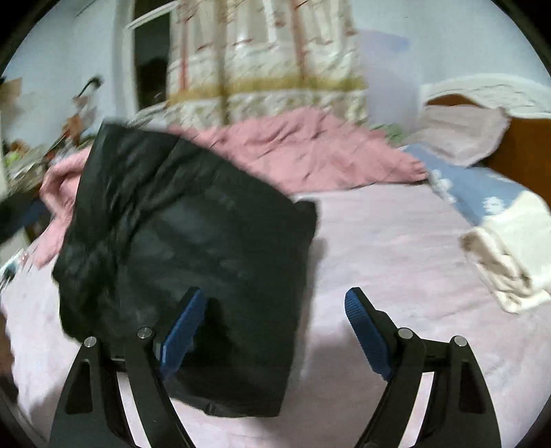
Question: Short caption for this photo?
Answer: Robot gripper lifting black fabric over a bed

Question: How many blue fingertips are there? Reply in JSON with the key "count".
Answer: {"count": 2}

Question: The point at (x=303, y=152) vs the black garment at (x=179, y=241): is the first one farther from the camera?
Answer: yes

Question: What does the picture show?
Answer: A gripper with blue-tipped fingers is near a piece of black fabric held up over a bed with pale pink bedding, with a patterned curtain behind it.

